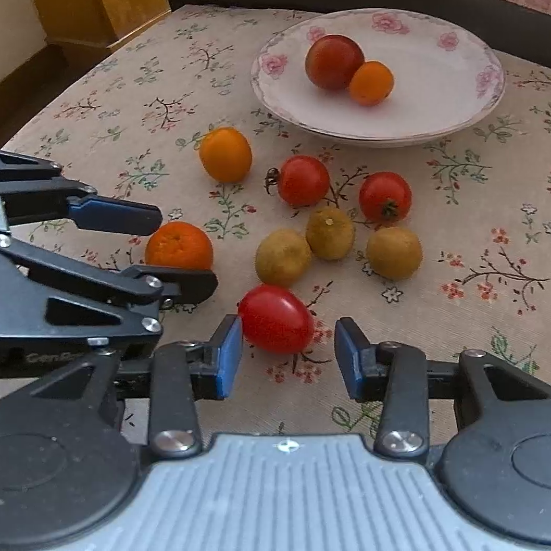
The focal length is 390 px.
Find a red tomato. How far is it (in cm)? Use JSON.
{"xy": [276, 321], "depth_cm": 14.6}
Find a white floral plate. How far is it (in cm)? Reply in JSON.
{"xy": [447, 74], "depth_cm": 26.1}
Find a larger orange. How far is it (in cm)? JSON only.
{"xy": [178, 243], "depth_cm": 18.6}
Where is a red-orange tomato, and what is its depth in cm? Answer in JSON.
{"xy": [334, 58], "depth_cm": 24.7}
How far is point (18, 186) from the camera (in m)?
0.143
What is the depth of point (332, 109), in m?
0.262
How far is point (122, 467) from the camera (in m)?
0.047
